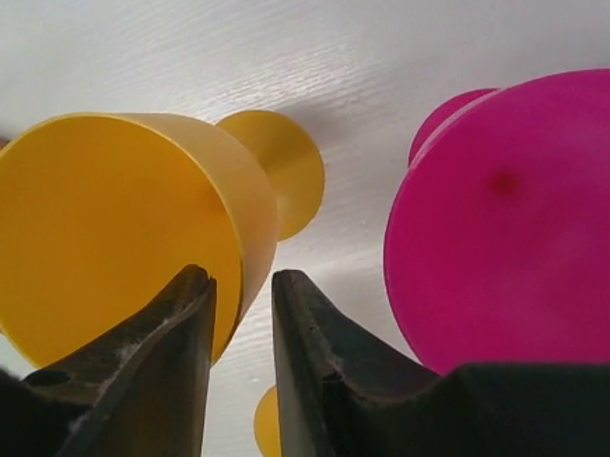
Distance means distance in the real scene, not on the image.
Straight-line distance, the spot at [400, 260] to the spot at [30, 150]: 107 millimeters.
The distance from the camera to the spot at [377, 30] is 283 millimeters.
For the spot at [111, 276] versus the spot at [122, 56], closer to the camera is the spot at [111, 276].
